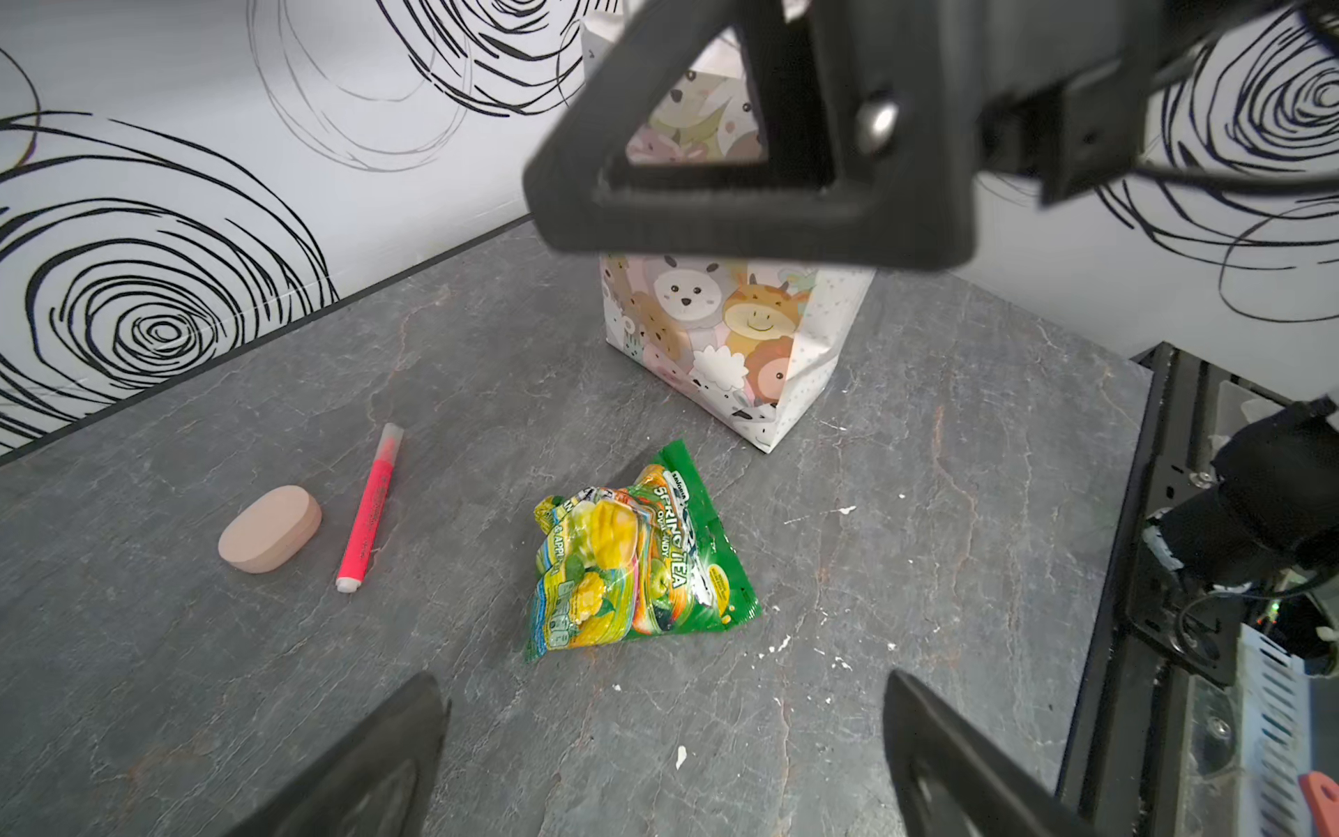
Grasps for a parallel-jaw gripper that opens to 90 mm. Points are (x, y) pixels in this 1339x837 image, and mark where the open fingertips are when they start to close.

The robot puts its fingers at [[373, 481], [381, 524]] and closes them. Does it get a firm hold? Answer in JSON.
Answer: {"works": false, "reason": "too_narrow"}

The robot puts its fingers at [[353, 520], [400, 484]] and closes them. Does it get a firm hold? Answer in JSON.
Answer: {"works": false, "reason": "slips"}

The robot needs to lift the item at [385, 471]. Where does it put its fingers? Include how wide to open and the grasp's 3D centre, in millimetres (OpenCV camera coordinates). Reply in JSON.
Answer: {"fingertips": [[353, 505], [400, 502]], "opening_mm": 35, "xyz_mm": [-226, 59, 367]}

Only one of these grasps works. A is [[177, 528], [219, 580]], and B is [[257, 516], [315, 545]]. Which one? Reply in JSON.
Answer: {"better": "B", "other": "slips"}

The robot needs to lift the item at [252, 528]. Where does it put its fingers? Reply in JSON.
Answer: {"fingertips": [[215, 544], [345, 522]]}

